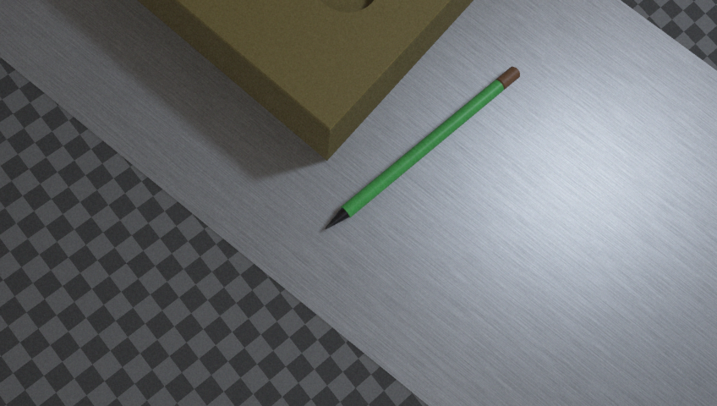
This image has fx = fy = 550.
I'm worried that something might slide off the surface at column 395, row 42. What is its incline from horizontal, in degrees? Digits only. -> 0
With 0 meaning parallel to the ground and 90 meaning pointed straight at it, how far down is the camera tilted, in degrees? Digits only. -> 77
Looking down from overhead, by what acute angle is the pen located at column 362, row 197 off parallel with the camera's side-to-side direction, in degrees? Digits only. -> 41
